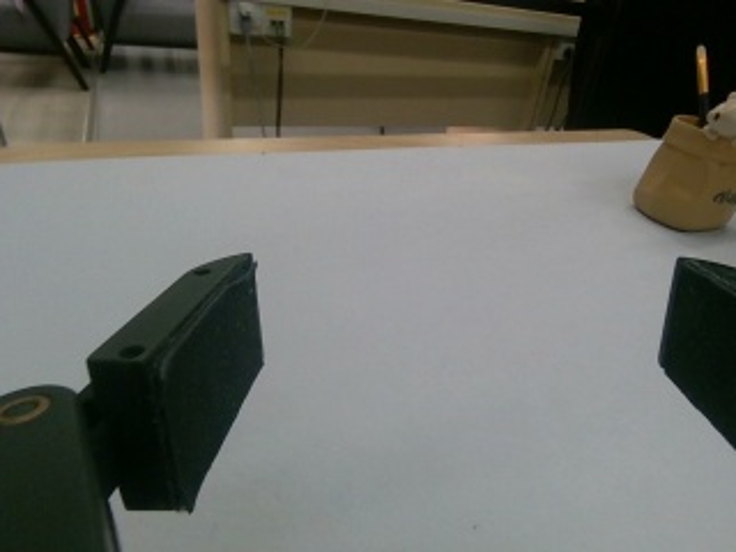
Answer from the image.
(1) Which one's further back, pixel [111, 125] or pixel [497, 442]?
Solution: pixel [111, 125]
(2) Pixel [394, 146] vs pixel [691, 454]: is the first one nearer the camera?
Solution: no
(3) Pixel [675, 180] is how far from the camera? (Unit: cm) No need to be exact.
Solution: approximately 37 cm
